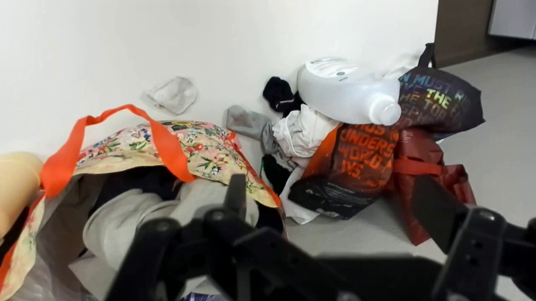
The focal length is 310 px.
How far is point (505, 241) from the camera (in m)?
0.105
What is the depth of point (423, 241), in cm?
76.4
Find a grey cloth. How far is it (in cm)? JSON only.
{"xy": [135, 207], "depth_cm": 43.9}
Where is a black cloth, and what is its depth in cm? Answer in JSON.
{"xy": [278, 174], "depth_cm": 82.8}
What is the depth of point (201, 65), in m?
0.703
